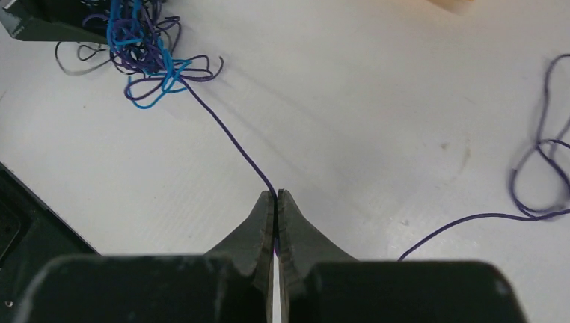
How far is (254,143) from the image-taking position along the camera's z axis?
0.26 m

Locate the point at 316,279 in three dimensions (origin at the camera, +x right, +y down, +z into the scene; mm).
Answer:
(3, 12, 32)

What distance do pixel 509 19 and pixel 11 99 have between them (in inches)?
16.94

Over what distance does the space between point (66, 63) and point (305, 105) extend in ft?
0.75

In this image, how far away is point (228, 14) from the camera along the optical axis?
10.55 inches

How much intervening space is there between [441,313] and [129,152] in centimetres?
28.9

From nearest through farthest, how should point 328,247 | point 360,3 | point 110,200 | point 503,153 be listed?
point 328,247
point 503,153
point 360,3
point 110,200

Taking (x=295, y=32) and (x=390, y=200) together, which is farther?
(x=295, y=32)

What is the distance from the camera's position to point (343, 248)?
0.24 metres

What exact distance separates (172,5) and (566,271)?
0.36m

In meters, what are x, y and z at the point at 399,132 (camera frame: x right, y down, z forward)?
(0.084, -0.021, 0.238)

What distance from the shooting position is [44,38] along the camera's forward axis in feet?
0.73

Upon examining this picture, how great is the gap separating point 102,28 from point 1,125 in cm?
14.8

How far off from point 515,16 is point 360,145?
14.1 cm

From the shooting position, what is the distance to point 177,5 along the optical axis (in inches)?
10.89

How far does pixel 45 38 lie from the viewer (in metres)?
0.23

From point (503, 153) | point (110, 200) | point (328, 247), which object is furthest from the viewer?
point (110, 200)

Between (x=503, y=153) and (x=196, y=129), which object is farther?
(x=196, y=129)

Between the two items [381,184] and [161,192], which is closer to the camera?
[381,184]

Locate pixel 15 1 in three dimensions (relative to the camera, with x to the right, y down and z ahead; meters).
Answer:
(-0.167, -0.099, 0.194)

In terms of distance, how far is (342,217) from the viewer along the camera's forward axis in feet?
0.79

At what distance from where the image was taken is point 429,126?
0.771 feet

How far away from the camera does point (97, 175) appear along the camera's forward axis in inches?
11.03
